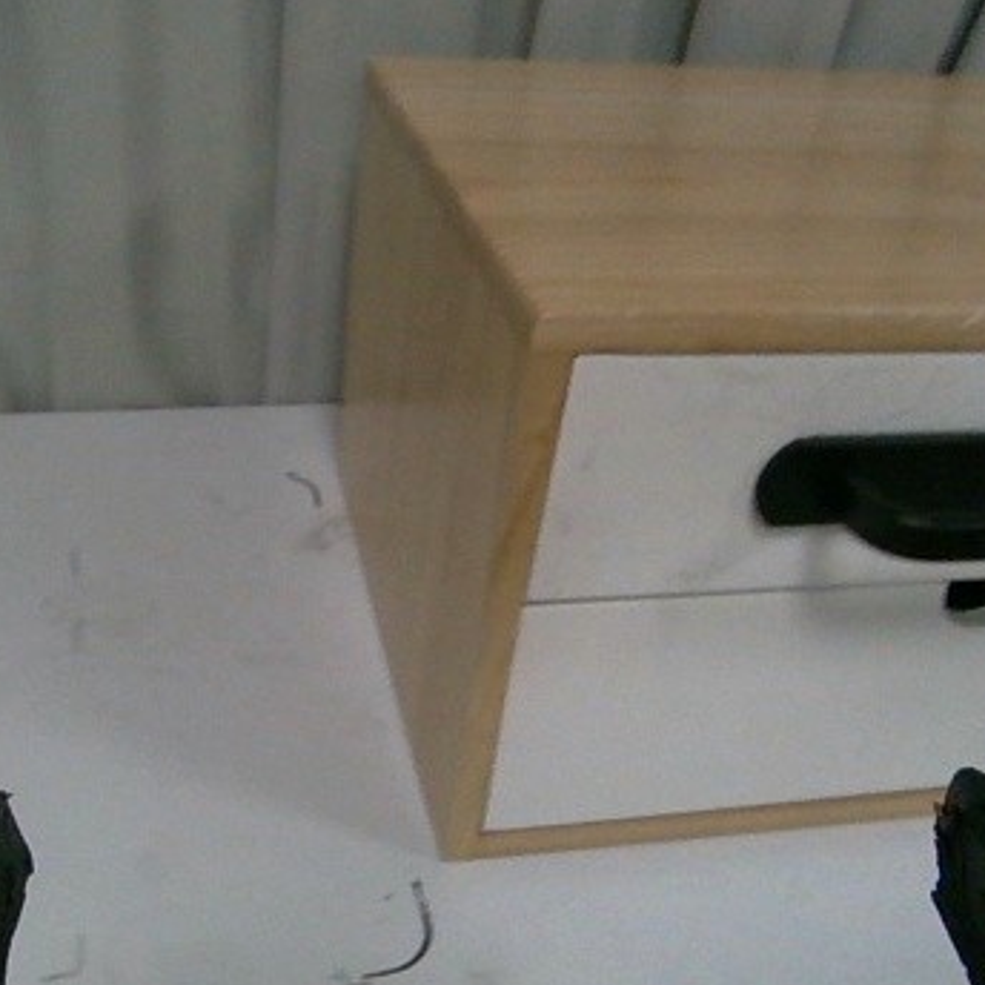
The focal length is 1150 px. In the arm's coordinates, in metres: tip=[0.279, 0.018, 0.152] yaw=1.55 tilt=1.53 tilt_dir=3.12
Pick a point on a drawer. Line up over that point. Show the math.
Drawer: at (651, 705)
Going straight down, the gripper lands: below the picture
Offset right in the picture ≈ 0.106 m
Offset up in the picture ≈ 0.205 m
Picture right, in the arm's axes = (cos(yaw), sin(yaw)) = (cos(1.55), sin(1.55)) = (0.021, 1.000)
Picture up, in the arm's axes = (-sin(yaw), cos(yaw)) = (-1.000, 0.021)
Move = offset right × picture right + offset up × picture up = 0.106 × (0.021, 1.000) + 0.205 × (-1.000, 0.021) = (-0.203, 0.110) m
Target = tip + move = (0.279, 0.018) + (-0.203, 0.110) = (0.076, 0.128) m
Length of the move = √((-0.203)² + 0.110²) = 0.231 m
Lined up before the move (within 0.02 m)? 0.231 ≥ 0.02, so no
